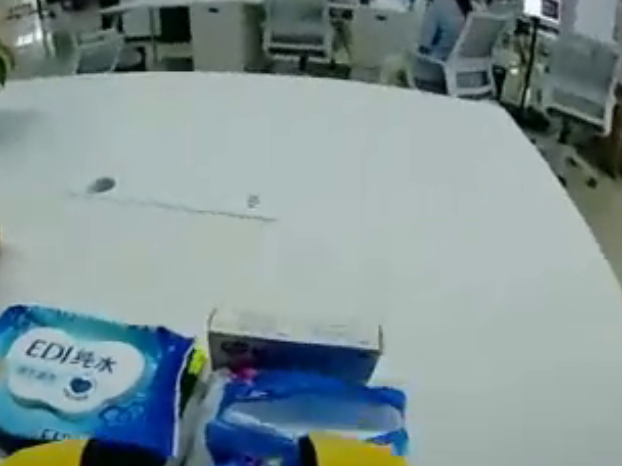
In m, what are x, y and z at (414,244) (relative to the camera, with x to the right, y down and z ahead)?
(0.119, 0.012, 0.485)

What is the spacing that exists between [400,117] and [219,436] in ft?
2.350

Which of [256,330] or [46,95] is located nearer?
[256,330]

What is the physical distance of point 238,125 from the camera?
729 mm

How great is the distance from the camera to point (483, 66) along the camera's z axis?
7.319ft

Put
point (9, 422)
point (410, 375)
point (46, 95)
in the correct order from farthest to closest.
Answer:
point (46, 95), point (410, 375), point (9, 422)

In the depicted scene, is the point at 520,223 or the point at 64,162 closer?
the point at 520,223

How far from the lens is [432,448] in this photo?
0.285 metres

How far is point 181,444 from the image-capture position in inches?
10.39

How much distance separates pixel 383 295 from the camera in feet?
1.357

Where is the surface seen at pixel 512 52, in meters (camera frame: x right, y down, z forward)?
(1.792, -1.488, 3.154)

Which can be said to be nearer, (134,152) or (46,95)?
(134,152)

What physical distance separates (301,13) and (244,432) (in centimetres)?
309.6

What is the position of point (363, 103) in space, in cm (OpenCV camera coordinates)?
(11.7, -26.5, 86.7)

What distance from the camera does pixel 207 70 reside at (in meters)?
3.045

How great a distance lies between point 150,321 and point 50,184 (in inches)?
13.10

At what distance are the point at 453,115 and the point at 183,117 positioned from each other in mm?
551

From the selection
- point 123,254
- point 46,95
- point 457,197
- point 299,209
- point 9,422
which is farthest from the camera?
point 46,95

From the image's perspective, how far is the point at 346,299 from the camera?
406 mm

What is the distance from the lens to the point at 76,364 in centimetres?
26.4

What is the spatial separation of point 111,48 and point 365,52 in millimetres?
1863

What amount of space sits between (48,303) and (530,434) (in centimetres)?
45.6

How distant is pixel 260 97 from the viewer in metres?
0.856
